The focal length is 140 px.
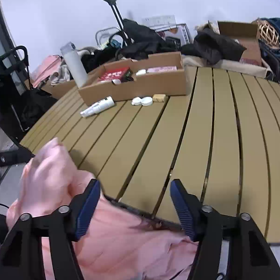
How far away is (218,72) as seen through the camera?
41.1cm

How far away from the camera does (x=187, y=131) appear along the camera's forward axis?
0.857 ft

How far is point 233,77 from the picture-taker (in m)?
0.370

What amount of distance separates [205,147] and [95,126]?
259mm

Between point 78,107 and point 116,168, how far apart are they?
12.24 inches

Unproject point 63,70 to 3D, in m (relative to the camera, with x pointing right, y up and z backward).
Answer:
(-0.503, 0.468, -0.766)

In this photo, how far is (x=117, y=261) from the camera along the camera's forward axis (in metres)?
0.117

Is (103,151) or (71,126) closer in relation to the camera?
(103,151)

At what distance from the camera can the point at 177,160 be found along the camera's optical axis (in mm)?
225

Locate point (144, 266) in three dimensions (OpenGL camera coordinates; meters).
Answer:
(0.007, -0.139, -0.111)

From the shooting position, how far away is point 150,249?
5.05 inches

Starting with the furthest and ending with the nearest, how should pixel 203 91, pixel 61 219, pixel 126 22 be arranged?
pixel 126 22, pixel 203 91, pixel 61 219

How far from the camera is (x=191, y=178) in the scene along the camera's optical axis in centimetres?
19.8

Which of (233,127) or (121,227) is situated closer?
(121,227)

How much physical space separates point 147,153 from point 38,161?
18.5cm

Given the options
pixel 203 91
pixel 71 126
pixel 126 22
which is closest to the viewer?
pixel 203 91

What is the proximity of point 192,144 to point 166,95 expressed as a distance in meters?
0.168

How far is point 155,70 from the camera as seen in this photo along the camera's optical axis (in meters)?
0.449

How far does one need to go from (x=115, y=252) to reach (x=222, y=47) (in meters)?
0.634

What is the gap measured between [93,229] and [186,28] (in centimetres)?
106.0

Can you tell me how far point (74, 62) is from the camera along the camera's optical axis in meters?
0.479

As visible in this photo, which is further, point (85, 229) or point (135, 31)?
point (135, 31)

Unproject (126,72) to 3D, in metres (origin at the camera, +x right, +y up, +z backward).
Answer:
(-0.048, 0.239, -0.466)
